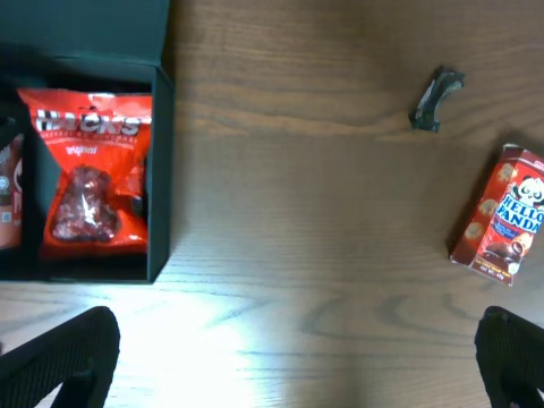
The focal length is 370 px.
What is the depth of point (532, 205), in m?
0.397
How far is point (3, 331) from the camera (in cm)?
36.5
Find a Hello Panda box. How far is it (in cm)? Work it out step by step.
Pixel: (492, 248)
Opposite edges: (480, 272), (536, 157)
Size in pixels = √((536 - 480)² + (272 - 157)²) = 128 px
Physical size ≈ 13.9 cm
Distance from the camera = focal length · physical size / size in pixels = 370 · 13.9 / 128 = 40.2 cm
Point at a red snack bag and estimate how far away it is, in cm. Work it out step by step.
Pixel: (91, 125)
Opposite edges: (85, 93), (85, 255)
Size in pixels = 255 - 93 = 162 px
Physical size ≈ 14.5 cm
Distance from the camera = focal length · physical size / size in pixels = 370 · 14.5 / 162 = 33.1 cm
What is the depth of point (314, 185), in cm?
40.6
